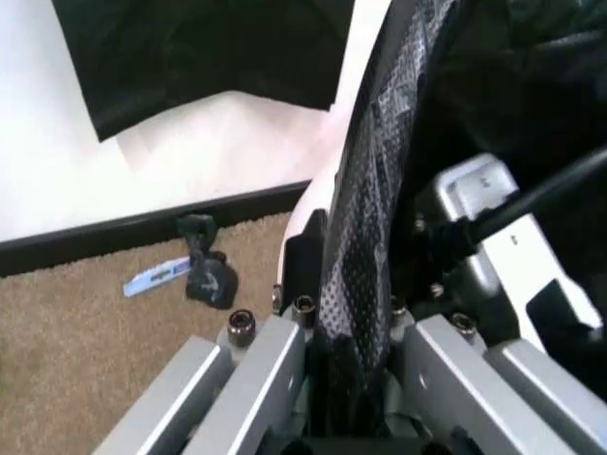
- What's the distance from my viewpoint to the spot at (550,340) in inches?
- around 4.6 inches
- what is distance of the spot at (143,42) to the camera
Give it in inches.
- around 12.1 inches
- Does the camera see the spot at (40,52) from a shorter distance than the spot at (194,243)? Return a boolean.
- true
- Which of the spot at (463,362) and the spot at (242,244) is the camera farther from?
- the spot at (242,244)
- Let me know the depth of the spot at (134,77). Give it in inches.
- around 12.7 inches
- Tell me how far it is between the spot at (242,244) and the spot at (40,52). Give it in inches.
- around 13.2 inches
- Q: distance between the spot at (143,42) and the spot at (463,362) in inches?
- around 13.6 inches
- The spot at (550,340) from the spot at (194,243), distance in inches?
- around 19.6 inches
